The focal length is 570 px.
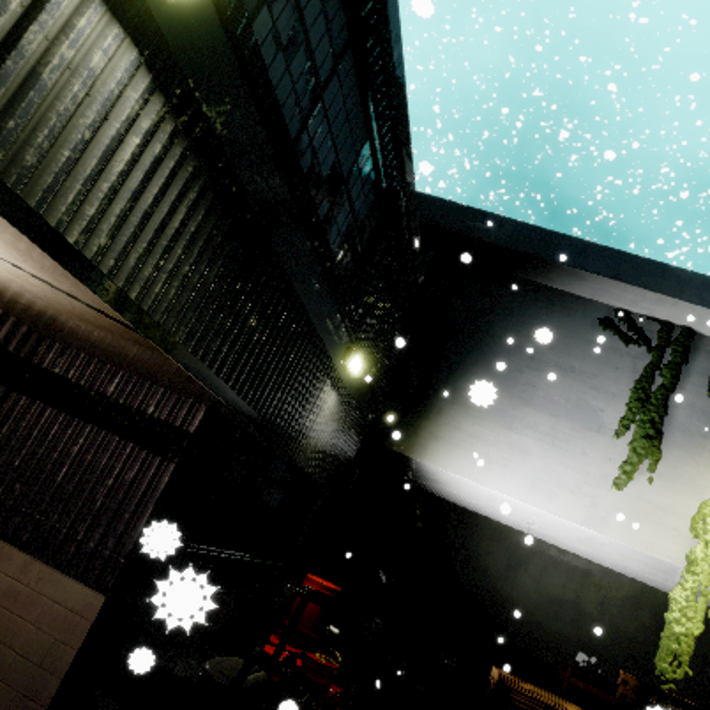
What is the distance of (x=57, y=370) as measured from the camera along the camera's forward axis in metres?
5.88

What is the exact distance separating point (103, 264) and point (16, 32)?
126 cm

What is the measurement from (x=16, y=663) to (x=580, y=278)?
11817mm

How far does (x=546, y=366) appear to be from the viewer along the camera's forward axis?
12466mm

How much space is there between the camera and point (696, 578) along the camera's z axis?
10170 millimetres

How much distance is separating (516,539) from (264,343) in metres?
11.5

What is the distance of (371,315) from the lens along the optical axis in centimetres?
910

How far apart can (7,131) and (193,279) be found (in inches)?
70.5

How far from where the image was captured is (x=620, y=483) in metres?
11.2

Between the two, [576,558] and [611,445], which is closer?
[611,445]

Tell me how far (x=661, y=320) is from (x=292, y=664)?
10786mm

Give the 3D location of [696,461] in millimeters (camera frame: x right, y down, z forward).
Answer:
(7041, 2226, 11121)

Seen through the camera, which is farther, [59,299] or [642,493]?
[642,493]

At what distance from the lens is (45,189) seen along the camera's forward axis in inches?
127

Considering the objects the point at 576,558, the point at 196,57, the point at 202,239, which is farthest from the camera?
the point at 576,558

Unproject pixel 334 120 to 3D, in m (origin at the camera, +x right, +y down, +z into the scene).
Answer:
(-0.19, -2.40, 6.25)

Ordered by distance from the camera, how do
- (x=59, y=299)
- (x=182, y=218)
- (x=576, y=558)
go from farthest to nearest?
(x=576, y=558) → (x=182, y=218) → (x=59, y=299)

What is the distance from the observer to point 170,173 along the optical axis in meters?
4.05

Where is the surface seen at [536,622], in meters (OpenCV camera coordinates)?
(4.75, 7.02, 13.86)

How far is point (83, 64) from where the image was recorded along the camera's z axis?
3.23 meters

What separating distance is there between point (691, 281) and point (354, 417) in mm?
7617

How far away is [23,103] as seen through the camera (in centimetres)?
299

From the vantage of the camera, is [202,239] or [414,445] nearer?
[202,239]
